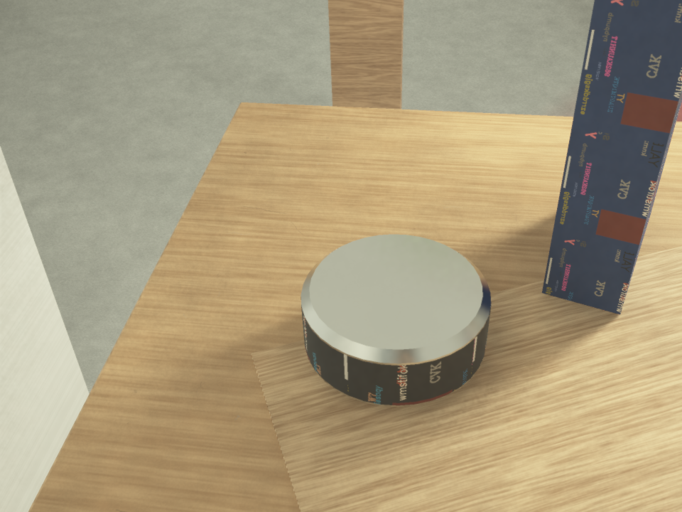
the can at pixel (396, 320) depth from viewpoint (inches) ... 13
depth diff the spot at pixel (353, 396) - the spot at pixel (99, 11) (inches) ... -82
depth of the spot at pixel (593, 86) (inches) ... 12
